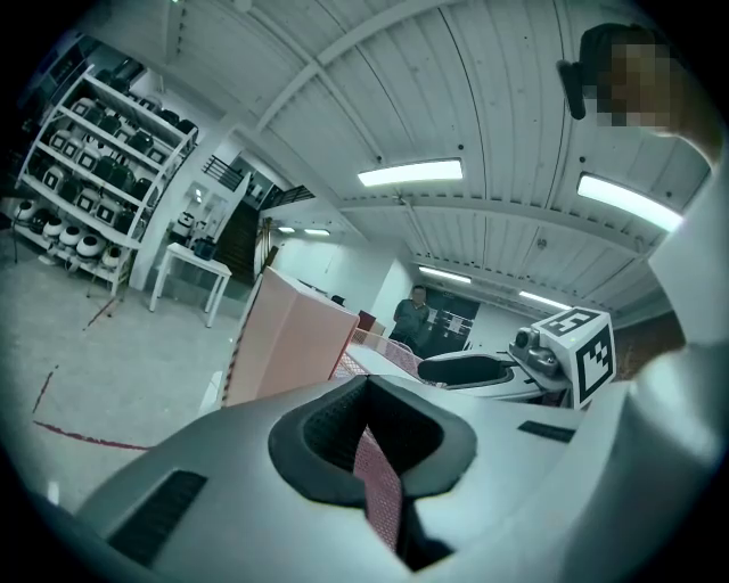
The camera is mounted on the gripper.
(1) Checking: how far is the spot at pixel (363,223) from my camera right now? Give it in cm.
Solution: ~388.3 centimeters
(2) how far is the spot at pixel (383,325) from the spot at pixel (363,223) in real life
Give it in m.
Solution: ~2.451 meters
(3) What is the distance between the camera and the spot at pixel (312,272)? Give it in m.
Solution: ~4.774 meters
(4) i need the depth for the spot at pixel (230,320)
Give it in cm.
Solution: ~234.9 centimeters
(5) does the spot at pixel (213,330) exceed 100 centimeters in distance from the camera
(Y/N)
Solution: Y
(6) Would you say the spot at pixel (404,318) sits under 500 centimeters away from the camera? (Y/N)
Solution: Y
